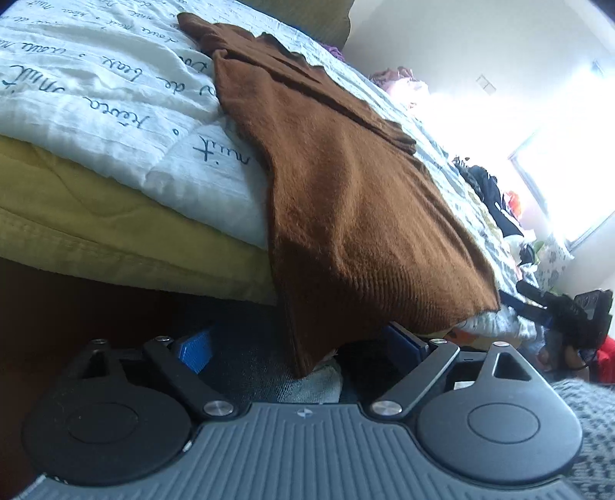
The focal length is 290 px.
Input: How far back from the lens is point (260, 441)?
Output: around 4.9 cm
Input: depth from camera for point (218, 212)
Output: around 12.7 cm
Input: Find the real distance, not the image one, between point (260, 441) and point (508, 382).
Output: around 6.7 cm
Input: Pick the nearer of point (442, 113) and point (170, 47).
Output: point (170, 47)
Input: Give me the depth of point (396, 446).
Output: around 4.7 cm
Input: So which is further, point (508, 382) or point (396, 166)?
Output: point (396, 166)
